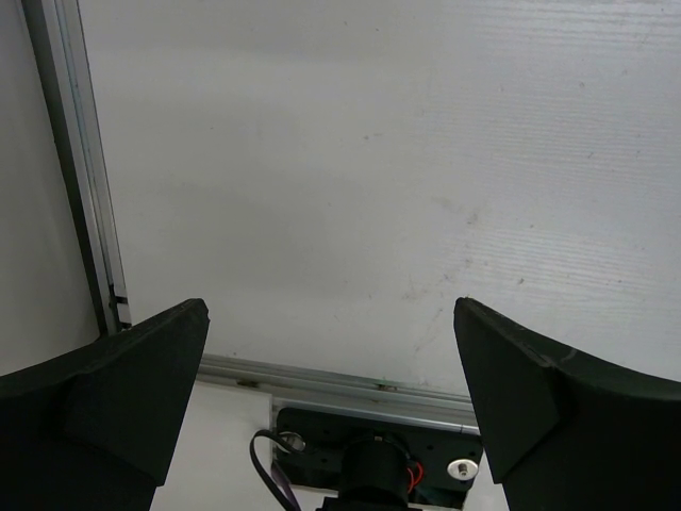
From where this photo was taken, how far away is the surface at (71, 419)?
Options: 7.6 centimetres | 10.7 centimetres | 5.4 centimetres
7.6 centimetres
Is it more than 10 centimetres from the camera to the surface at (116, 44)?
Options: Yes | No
Yes
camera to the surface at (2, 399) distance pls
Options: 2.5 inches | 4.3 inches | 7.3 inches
2.5 inches
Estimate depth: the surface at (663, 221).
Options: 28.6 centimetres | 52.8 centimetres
28.6 centimetres
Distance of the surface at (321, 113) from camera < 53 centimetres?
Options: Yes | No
Yes
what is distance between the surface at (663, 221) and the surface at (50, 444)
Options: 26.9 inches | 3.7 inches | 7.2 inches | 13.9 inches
13.9 inches
